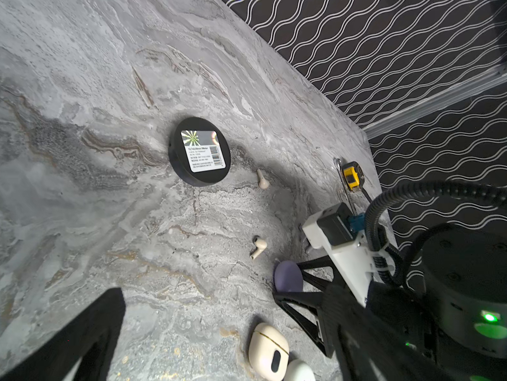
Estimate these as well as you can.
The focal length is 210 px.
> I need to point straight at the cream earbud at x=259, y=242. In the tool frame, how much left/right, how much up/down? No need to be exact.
5 centimeters right, 12 centimeters down.
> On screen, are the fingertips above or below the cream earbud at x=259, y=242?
Below.
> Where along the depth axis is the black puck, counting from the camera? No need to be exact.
Approx. 26 centimeters.
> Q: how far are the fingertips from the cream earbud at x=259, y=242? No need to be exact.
Approx. 21 centimeters.
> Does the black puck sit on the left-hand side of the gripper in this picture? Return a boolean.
True
